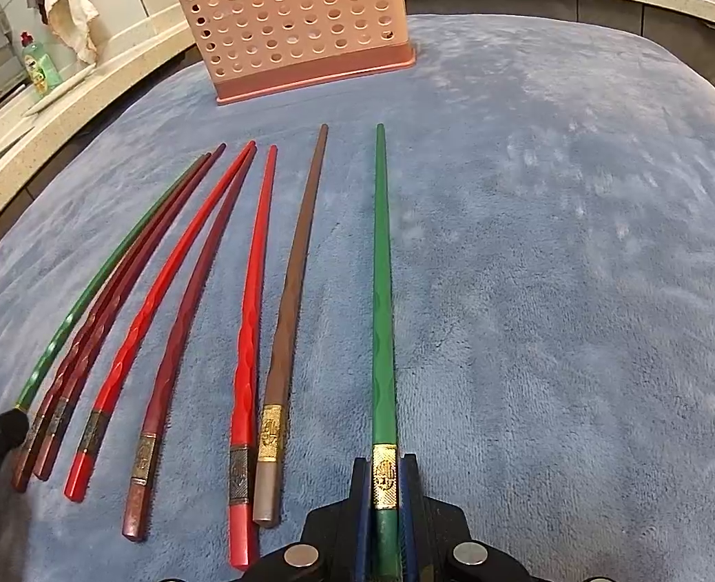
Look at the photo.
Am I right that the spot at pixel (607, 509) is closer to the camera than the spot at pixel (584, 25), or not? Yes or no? Yes
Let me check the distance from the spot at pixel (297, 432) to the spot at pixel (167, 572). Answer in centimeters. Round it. About 7cm
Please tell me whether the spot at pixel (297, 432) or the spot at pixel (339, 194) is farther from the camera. The spot at pixel (339, 194)
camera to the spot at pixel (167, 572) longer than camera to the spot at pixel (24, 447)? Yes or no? No
